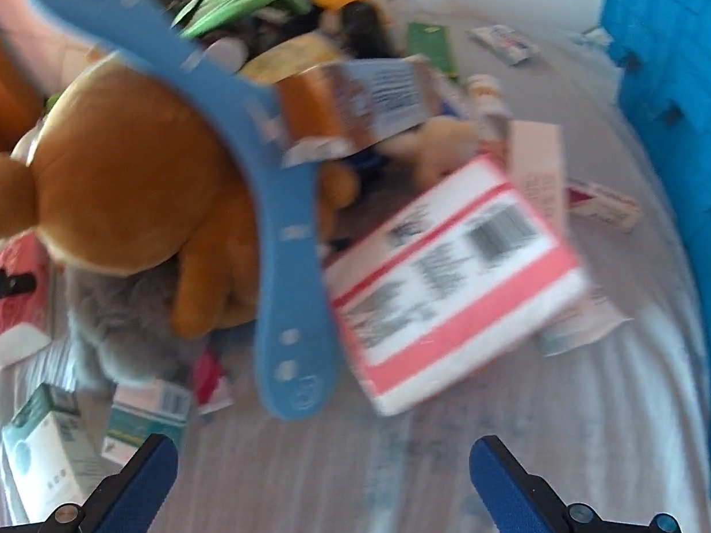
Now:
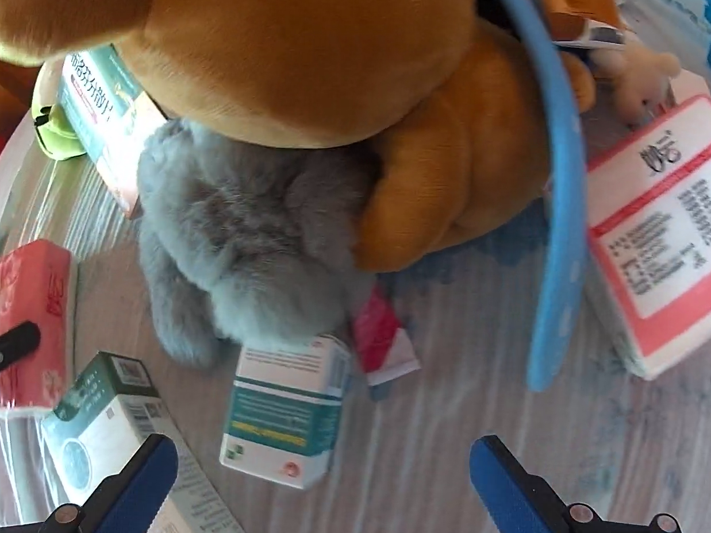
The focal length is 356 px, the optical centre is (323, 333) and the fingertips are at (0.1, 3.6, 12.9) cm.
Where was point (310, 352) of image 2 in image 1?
[150, 389]
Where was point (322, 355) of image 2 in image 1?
[156, 391]
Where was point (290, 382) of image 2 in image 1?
[141, 406]
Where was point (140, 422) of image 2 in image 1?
[64, 430]
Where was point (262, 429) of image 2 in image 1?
[123, 433]
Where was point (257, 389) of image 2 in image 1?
[123, 409]
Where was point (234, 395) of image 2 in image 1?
[111, 412]
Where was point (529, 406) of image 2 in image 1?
[312, 434]
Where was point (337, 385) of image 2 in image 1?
[172, 411]
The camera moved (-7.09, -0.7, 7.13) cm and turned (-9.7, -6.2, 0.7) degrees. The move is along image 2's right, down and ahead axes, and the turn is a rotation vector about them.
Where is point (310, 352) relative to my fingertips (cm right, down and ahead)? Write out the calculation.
In image 1: (150, 389)
Lens distortion: too large to triangulate
Depth by eye ≈ 11.7 cm
Right of the camera = (x − centre x) × depth / focal length = (310 − 323) × 11.7 / 356 = -0.4 cm
Down from the camera = (y − centre y) × depth / focal length = (352 − 333) × 11.7 / 356 = 0.6 cm
From the fingertips = (right, down, depth) − fingertips = (-0.4, 0.6, 11.7) − (0.1, 3.6, 12.9) = (-0.5, -3.0, -1.2) cm
If I closed now, would that point be between the fingertips? no
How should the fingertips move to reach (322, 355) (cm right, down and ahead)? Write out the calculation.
In image 1: (156, 391)
Lens distortion: too large to triangulate
Depth by eye ≈ 11.6 cm
Right of the camera = (x − centre x) × depth / focal length = (322 − 323) × 11.6 / 356 = 0.0 cm
Down from the camera = (y − centre y) × depth / focal length = (355 − 333) × 11.6 / 356 = 0.7 cm
From the fingertips = (right, down, depth) − fingertips = (0.0, 0.7, 11.6) − (0.1, 3.6, 12.9) = (-0.1, -2.9, -1.3) cm
If I closed now, would that point be between the fingertips? no
